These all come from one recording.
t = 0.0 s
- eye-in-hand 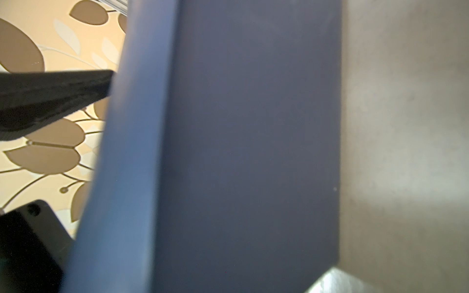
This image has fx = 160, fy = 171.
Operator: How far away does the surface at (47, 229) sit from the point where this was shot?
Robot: 10.1cm.
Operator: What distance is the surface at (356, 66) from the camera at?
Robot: 7.2cm.
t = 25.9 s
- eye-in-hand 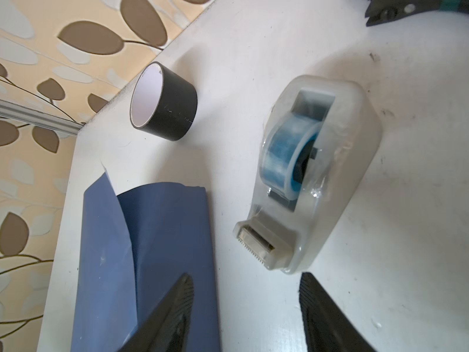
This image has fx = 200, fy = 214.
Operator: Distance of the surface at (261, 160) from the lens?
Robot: 11.6cm.
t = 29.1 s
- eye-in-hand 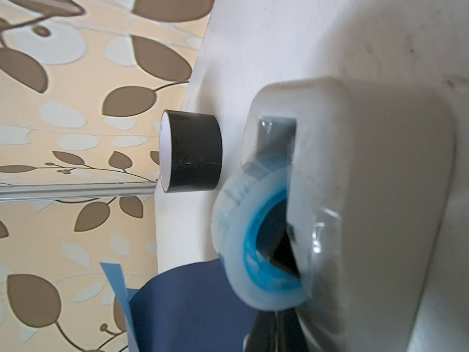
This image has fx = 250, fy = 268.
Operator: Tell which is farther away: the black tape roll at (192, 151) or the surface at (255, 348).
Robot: The black tape roll at (192, 151).
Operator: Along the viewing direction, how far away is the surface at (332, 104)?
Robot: 5.7cm.
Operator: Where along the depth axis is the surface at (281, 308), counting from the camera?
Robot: 7.9cm.
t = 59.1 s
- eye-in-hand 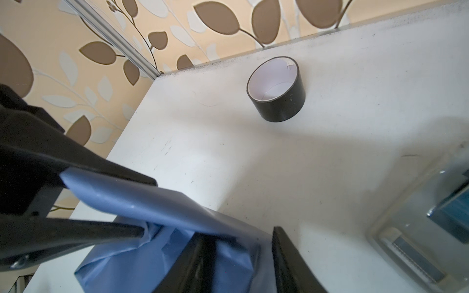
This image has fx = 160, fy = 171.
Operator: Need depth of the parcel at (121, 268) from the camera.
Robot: 10.0cm.
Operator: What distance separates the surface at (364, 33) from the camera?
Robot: 26.4cm.
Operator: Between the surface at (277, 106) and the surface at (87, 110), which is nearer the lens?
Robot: The surface at (277, 106).
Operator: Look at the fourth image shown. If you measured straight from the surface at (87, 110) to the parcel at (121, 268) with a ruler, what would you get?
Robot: 66.6cm.
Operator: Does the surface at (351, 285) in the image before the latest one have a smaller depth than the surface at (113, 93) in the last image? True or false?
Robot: True.
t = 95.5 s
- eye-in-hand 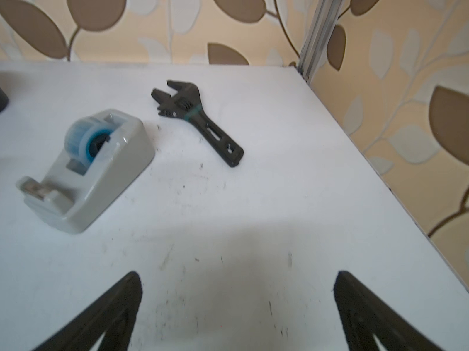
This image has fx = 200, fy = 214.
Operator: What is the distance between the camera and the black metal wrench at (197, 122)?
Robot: 28.2cm.
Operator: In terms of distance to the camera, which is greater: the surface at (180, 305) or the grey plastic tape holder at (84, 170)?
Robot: The grey plastic tape holder at (84, 170).
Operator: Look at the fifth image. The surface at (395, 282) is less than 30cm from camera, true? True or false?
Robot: True.
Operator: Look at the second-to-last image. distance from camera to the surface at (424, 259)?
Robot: 10.8cm.
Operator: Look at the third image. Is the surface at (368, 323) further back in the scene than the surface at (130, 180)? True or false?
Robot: False.
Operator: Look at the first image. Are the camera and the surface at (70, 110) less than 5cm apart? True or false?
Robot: False.
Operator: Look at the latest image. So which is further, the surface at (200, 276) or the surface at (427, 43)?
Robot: The surface at (427, 43).
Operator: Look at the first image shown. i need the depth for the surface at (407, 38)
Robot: 6.1cm.
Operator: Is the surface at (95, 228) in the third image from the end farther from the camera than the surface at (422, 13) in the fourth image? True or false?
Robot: True.
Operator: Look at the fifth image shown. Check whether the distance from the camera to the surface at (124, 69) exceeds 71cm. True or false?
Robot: False.
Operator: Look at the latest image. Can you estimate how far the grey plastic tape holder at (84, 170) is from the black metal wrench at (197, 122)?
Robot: 14.6cm.
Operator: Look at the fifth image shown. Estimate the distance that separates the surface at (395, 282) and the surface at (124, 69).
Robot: 48.6cm.
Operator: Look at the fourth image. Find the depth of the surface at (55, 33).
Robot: 48.6cm.
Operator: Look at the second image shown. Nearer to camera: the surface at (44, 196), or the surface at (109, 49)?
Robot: The surface at (109, 49).
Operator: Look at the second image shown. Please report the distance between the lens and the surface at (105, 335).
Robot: 15.7cm.
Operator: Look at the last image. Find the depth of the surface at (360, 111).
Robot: 37.2cm.
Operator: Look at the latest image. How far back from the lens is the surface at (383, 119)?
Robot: 32.9cm.
